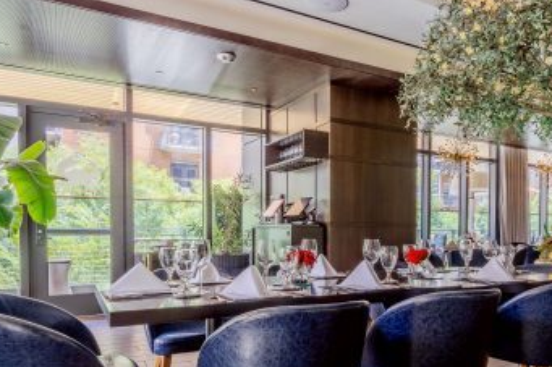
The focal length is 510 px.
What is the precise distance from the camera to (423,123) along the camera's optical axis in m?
4.26

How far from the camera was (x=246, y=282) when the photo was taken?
7.69ft

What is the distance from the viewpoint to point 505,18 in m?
3.22

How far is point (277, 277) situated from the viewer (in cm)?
279

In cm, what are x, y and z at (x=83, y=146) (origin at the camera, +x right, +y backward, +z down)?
(-234, -702, -42)

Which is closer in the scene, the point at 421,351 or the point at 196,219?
the point at 421,351

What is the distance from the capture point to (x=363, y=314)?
1738mm

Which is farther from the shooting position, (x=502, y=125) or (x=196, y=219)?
(x=196, y=219)

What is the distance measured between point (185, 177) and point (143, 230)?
0.93 meters

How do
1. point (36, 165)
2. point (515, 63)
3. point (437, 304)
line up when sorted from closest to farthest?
point (437, 304), point (515, 63), point (36, 165)

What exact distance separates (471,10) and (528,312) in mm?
2143

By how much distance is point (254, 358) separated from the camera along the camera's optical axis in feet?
5.49

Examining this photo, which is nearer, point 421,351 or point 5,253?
point 421,351

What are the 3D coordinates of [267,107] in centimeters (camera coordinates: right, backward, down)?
(-6, -790, -111)

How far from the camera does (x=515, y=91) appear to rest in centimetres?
335

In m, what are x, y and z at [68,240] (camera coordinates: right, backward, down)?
(-2.51, -6.86, 0.75)

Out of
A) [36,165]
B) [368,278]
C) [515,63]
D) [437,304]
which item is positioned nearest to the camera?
[437,304]

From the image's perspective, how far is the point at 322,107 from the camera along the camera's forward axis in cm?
648

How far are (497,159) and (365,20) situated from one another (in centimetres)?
606

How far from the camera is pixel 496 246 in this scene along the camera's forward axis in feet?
11.2

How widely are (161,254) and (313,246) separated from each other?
2.60 ft

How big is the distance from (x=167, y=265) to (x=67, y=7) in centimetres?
302

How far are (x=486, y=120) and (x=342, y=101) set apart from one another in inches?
106
